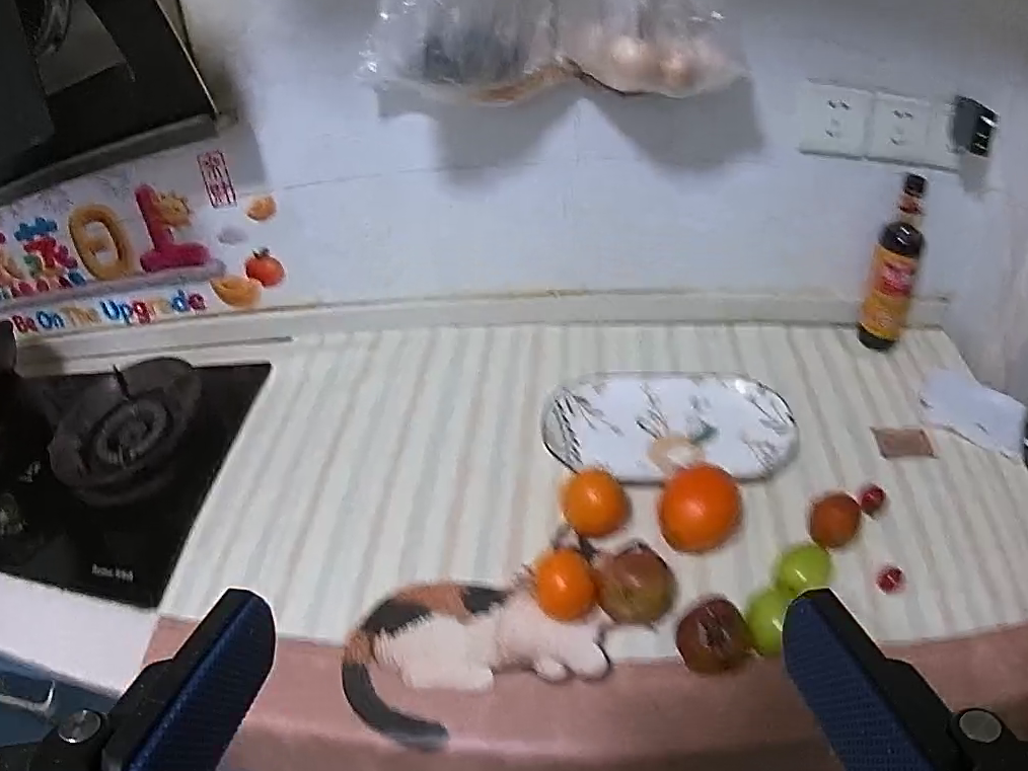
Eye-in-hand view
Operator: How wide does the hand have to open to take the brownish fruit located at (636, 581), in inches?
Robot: Looks like 2.4in.
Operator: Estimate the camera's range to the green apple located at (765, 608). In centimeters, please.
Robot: It's about 46.7cm away.
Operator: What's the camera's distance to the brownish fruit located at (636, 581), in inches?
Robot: About 19.4in.
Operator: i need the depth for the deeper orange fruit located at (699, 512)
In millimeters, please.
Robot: The depth is 534mm.
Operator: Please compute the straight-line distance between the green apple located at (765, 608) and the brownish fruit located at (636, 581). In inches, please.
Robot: It's about 4.4in.
